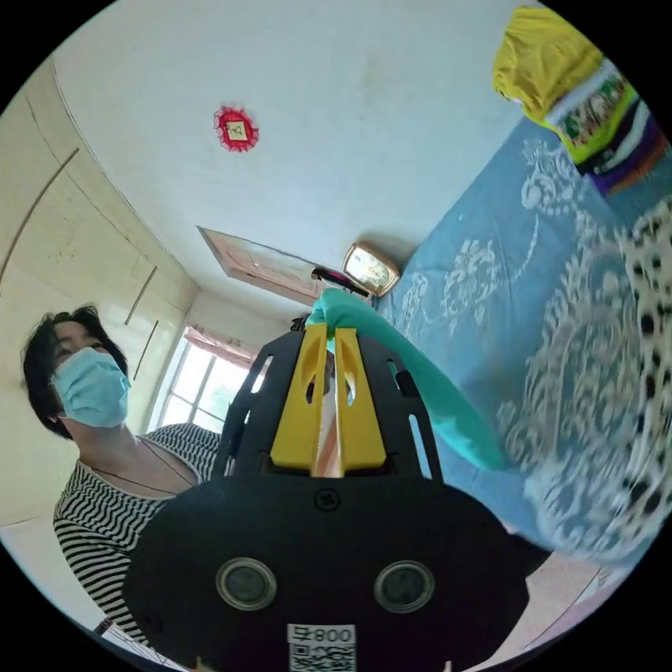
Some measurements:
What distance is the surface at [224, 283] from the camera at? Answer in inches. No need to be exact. 156in
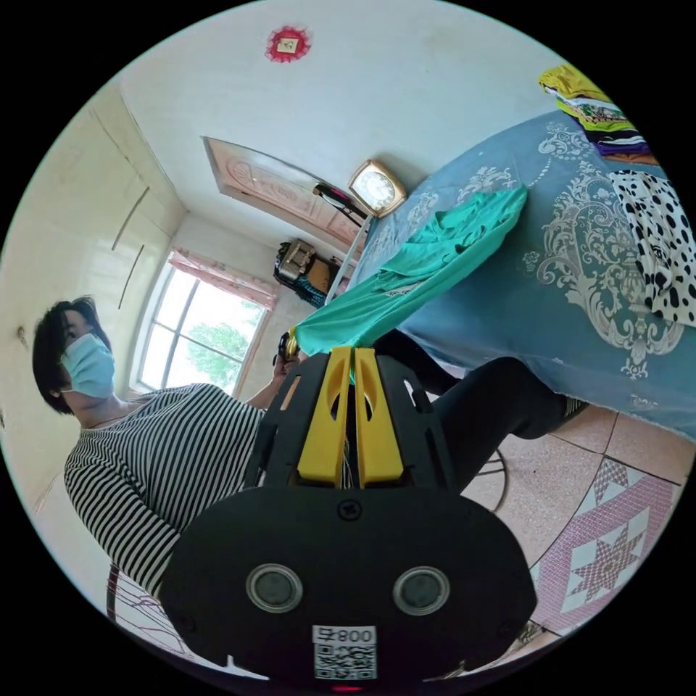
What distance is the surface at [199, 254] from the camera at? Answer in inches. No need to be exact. 135in
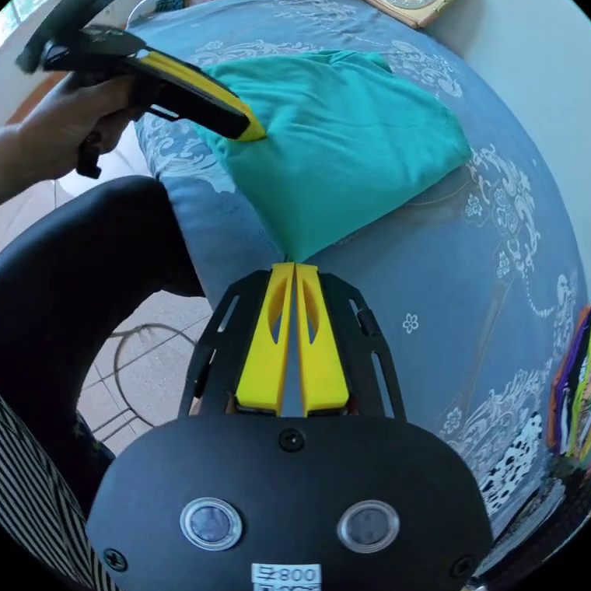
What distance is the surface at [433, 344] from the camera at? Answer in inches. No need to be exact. 13in
